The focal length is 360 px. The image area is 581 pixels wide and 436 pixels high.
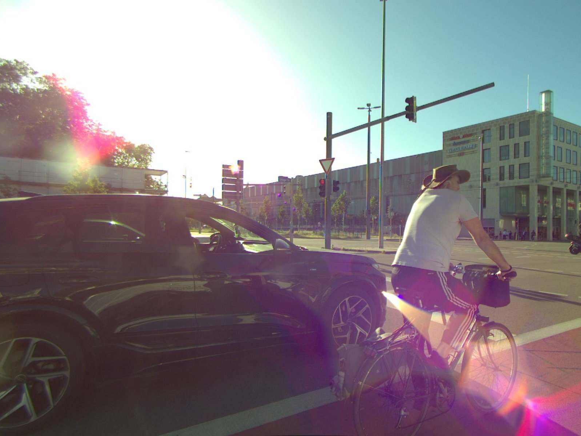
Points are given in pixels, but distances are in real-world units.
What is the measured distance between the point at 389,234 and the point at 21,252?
259 cm

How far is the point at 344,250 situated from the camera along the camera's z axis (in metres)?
4.23

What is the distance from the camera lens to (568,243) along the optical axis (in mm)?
19351

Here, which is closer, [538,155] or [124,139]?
[538,155]

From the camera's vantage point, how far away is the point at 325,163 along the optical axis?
16227 mm

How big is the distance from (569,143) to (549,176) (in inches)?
401

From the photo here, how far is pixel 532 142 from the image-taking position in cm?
5806

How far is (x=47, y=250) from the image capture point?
107 inches

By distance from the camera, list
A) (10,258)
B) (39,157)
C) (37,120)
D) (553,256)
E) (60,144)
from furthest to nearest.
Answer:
(60,144), (37,120), (39,157), (553,256), (10,258)

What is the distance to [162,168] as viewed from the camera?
48.2 metres

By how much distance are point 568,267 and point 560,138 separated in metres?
67.1

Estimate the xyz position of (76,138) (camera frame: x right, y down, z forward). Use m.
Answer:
(-31.43, -11.21, 54.75)

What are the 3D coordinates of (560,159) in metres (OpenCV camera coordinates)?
(49.28, -10.23, 62.75)

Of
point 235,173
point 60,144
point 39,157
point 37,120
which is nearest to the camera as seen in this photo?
point 235,173

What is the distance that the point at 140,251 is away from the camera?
2977 mm

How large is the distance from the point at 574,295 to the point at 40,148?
56.3m

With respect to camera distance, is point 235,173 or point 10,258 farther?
point 235,173

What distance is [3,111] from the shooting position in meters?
46.1

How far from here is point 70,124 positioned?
162 feet

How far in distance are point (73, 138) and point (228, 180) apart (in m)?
34.5

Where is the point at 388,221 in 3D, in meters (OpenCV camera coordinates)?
(0.67, 0.02, 2.40)

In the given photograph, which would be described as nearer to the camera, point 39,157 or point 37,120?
point 39,157

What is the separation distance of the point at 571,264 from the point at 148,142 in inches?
2694
